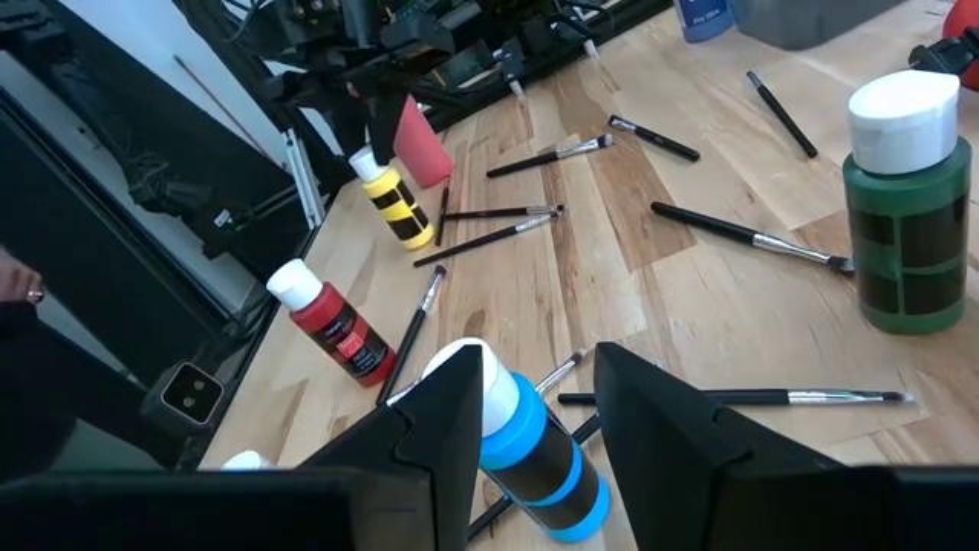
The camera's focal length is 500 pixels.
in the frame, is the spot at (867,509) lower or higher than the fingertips In the frame, the spot at (867,509) appears lower than the fingertips.
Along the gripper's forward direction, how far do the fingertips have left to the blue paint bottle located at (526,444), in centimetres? I'd say 4.2 centimeters.
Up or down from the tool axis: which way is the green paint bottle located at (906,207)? For pointing at the green paint bottle located at (906,207), the required vertical shift in the gripper's own frame is up.
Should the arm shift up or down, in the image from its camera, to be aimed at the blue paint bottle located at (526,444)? It has to go down to point at the blue paint bottle located at (526,444).
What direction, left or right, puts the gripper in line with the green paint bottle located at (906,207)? Right, that's it.
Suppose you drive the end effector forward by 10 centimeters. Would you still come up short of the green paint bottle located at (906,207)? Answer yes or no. No.
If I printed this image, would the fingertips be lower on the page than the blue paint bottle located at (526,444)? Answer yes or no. No.
